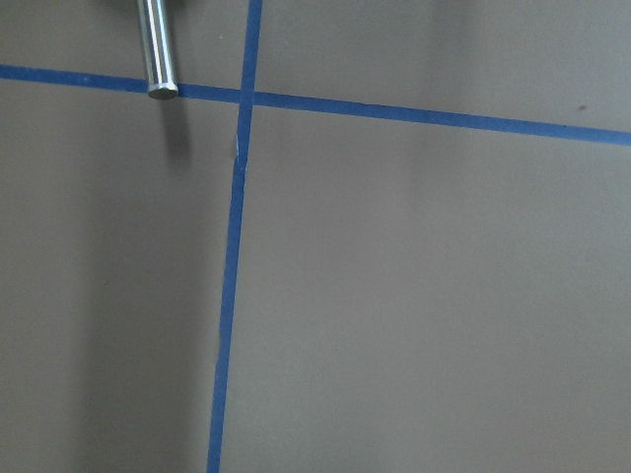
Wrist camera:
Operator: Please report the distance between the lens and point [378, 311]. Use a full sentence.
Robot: The range from the camera to point [378, 311] is 35.6 cm.
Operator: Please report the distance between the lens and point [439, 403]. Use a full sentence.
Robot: The range from the camera to point [439, 403] is 36.3 cm.
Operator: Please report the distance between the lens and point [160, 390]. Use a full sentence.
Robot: The range from the camera to point [160, 390] is 35.1 cm.
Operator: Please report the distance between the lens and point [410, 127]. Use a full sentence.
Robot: The range from the camera to point [410, 127] is 34.9 cm.
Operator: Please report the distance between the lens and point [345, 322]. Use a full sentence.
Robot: The range from the camera to point [345, 322] is 35.5 cm.
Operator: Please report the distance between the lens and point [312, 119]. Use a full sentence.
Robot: The range from the camera to point [312, 119] is 34.5 cm.
